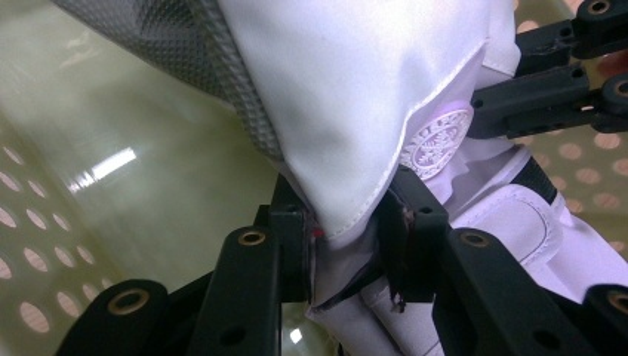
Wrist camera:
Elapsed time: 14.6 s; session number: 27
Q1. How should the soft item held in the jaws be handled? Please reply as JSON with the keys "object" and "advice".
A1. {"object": "soft white item with a raised round emblem", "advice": "Grip a fold of the material firmly but gently, lift slowly, and avoid snagging the stitching or scraping the emblem."}

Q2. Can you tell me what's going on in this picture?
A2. Black gripper jaws are closed around a soft white item with a grey textured part, inside a pale greenish-yellow plastic container with holes in its sides.

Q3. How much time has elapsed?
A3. 14.6 seconds

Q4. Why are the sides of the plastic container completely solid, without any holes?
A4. They aren't solid; the sides of the container have rows of rounded holes.

Q5. What distance separates the point at (348, 95) from the camera?
A5. 63 mm.

